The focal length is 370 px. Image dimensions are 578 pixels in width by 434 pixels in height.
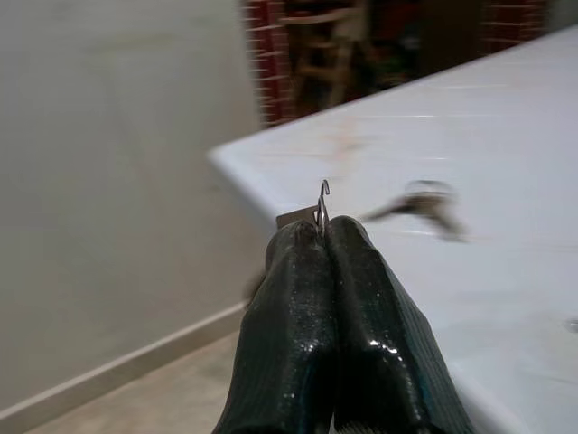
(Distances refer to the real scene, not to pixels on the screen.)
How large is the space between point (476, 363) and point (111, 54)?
33.60 inches

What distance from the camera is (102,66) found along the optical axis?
77.0 cm

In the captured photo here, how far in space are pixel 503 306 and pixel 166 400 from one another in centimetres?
94.5

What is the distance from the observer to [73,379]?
91.8 centimetres

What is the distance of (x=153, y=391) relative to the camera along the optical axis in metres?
0.95

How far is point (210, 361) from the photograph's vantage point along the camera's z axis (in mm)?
1011

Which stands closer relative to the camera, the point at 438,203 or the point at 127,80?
the point at 438,203

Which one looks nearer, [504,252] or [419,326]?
[419,326]

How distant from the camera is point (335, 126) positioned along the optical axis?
456mm

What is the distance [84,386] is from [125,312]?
0.22m

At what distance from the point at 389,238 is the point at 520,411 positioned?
12.7 centimetres

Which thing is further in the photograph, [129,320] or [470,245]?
[129,320]

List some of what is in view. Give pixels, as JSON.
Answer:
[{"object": "thin metal key ring", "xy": [324, 190]}]

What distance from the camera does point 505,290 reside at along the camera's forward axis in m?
0.21

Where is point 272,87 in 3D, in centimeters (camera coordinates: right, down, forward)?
(-4.1, -28.3, 83.6)

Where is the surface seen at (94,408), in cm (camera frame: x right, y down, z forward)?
(-49.9, 50.0, 93.3)

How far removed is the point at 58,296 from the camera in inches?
32.52

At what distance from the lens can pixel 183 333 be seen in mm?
1004
